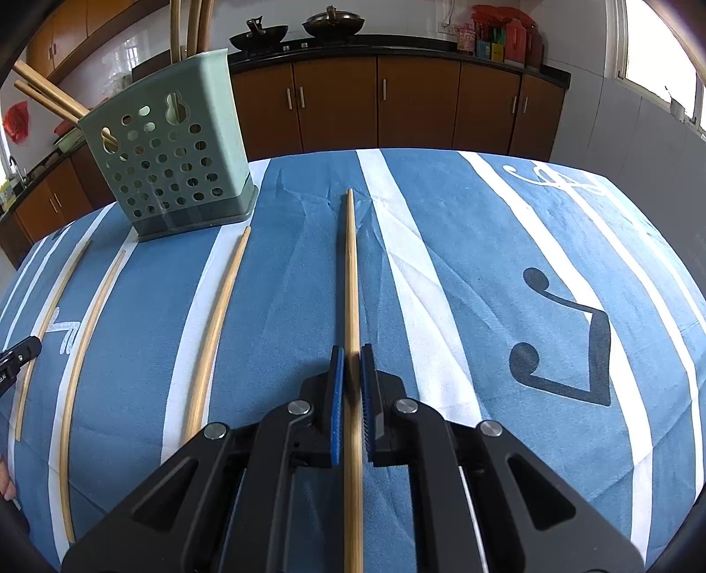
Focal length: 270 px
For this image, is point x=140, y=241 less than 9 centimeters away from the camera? No.
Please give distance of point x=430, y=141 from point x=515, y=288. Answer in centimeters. 137.7 centimeters.
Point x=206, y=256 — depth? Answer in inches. 7.4 inches.
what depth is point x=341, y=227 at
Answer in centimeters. 20.1 centimeters.
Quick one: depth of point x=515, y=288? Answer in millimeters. 158 millimeters.
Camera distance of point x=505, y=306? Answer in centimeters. 14.8 centimeters.
